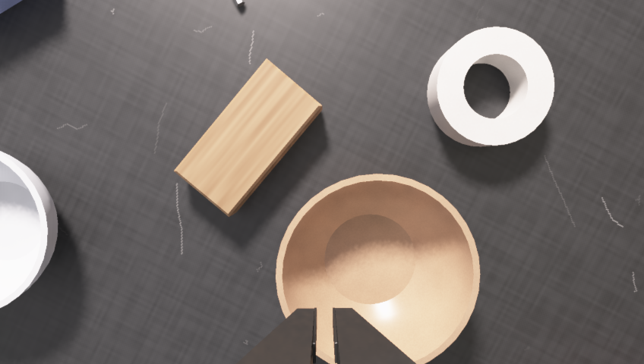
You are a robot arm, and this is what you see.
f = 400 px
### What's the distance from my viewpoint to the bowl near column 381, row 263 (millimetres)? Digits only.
219

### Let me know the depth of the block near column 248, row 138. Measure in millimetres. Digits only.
201

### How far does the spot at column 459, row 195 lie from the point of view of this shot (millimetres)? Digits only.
221

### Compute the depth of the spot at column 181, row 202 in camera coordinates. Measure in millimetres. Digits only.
222

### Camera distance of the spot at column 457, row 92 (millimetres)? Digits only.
200

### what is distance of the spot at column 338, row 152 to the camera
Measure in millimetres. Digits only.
220

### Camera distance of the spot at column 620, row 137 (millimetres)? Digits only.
219

